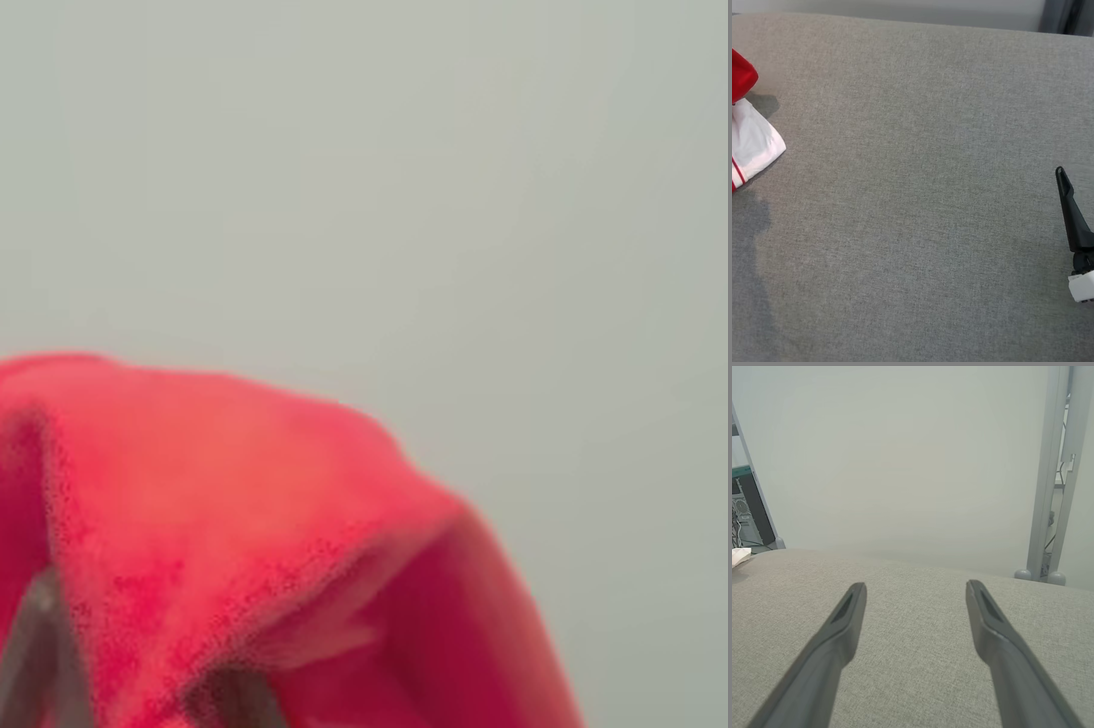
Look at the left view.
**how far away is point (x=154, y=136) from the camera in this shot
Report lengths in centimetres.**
58.9 centimetres.

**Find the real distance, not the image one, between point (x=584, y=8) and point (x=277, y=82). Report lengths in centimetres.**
13.6 centimetres.

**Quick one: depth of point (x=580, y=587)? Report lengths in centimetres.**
60.5 centimetres.

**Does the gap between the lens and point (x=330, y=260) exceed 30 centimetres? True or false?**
True.

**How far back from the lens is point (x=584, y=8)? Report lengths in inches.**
21.3 inches.

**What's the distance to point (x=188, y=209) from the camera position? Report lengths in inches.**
23.5 inches.

